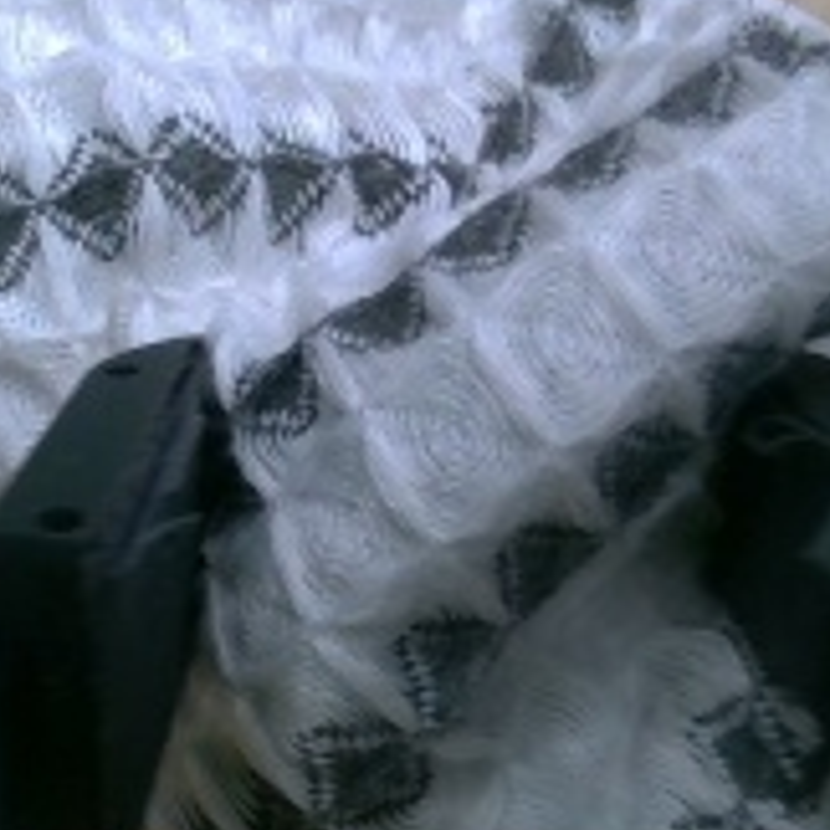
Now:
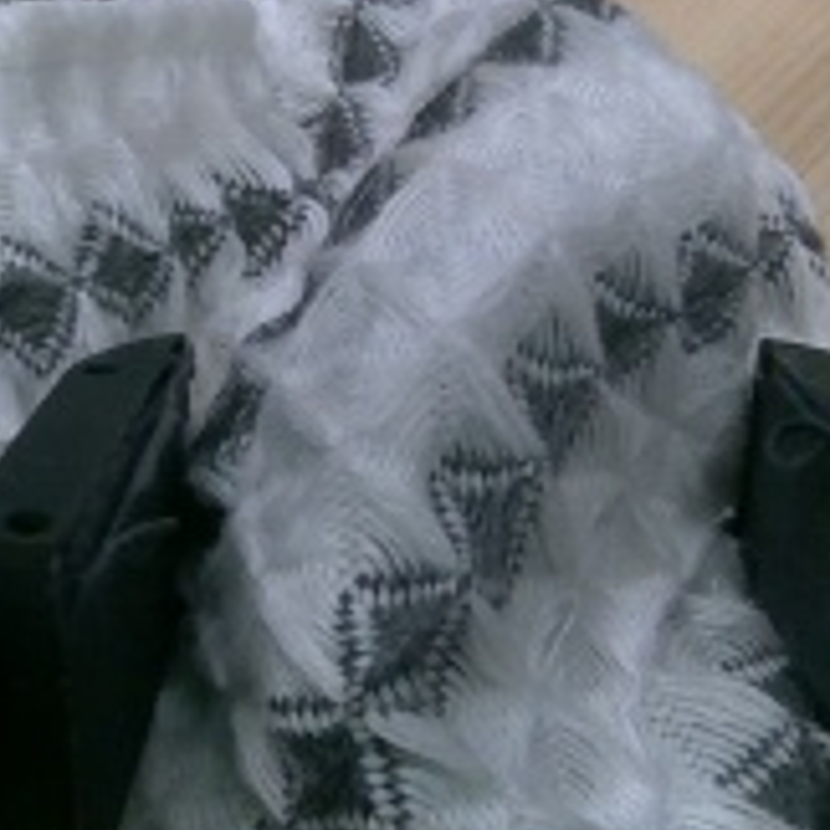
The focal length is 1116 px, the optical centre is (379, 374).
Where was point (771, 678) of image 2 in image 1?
moved
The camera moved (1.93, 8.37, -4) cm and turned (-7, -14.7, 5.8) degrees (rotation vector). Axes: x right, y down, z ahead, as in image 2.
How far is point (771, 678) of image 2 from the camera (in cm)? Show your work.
Match in image 1: it moved, so can't triangulate
Depth ≈ 8.8 cm
